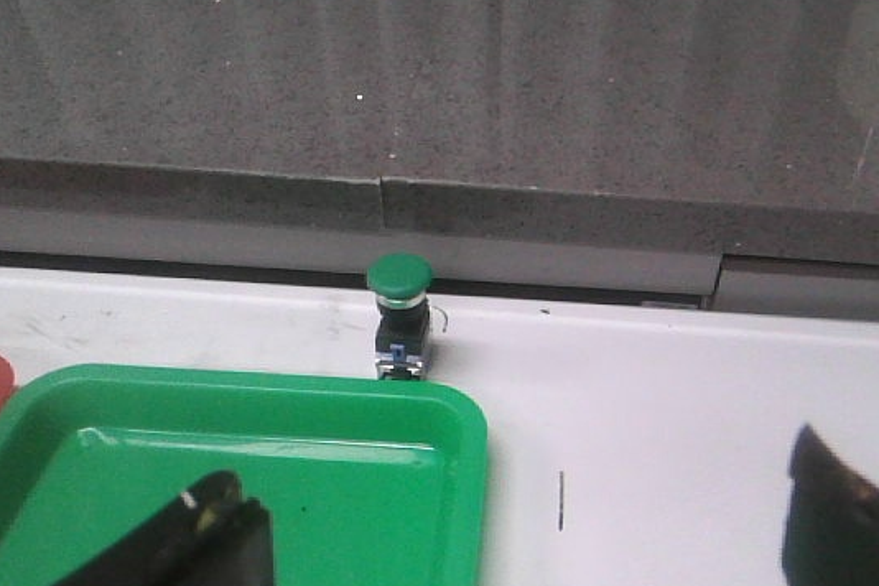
Query: Along the gripper's pointing direction, would the green cap lie beyond a 20cm advance? Answer in JSON.
Result: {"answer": true}
Query: Fingertips to the green tray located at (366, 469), what's the distance in cm? Answer in JSON.
Result: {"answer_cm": 35.0}
Query: How should I move, left or right, to get my gripper in line with the green cap? Answer in JSON.
Result: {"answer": "left"}
